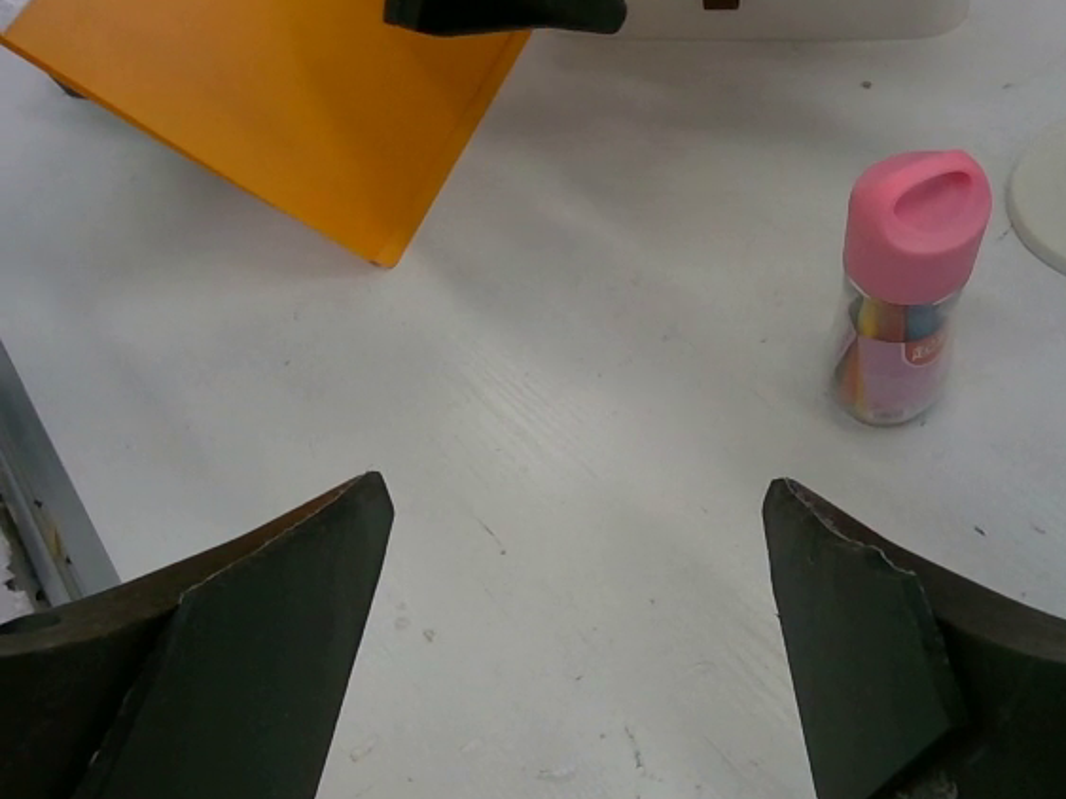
Query: Does the pink-capped bottle @ 923,203 appear somewhere other than left of the photo's centre?
Result: yes
Query: The pink-capped bottle @ 923,203 lands on which side, right or left, if the image is flipped side-to-side?
Result: left
